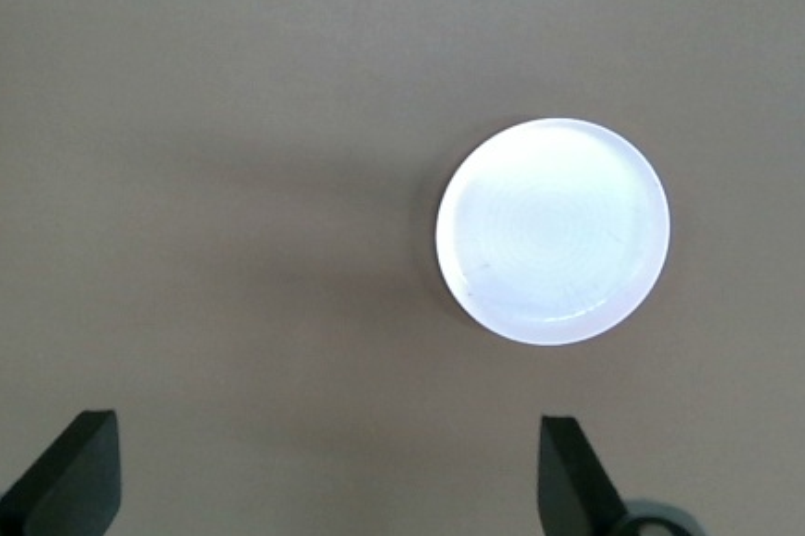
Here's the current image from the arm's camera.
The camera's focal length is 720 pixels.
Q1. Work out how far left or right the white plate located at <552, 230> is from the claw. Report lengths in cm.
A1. Right 15.1 cm

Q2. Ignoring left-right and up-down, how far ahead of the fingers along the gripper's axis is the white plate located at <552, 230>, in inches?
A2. 16.3 in

